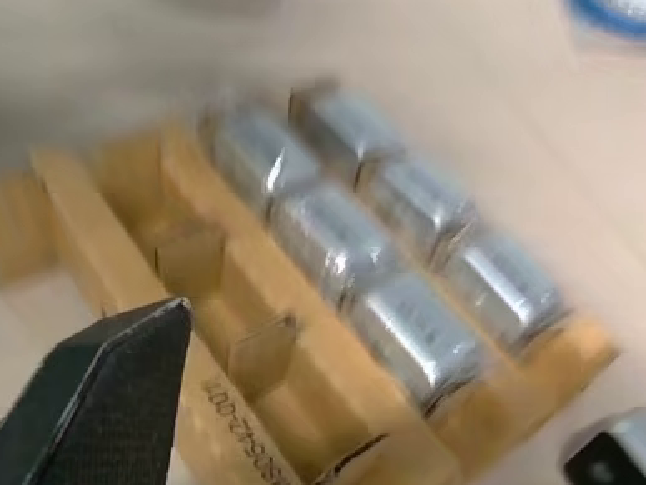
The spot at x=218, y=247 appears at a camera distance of 238mm.
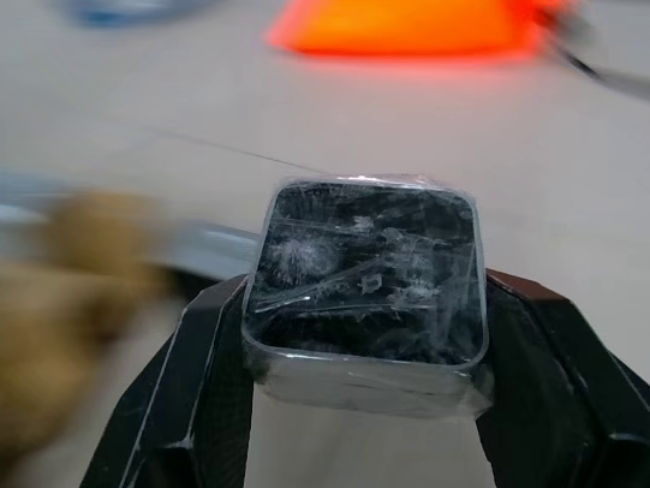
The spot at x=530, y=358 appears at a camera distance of 65mm.
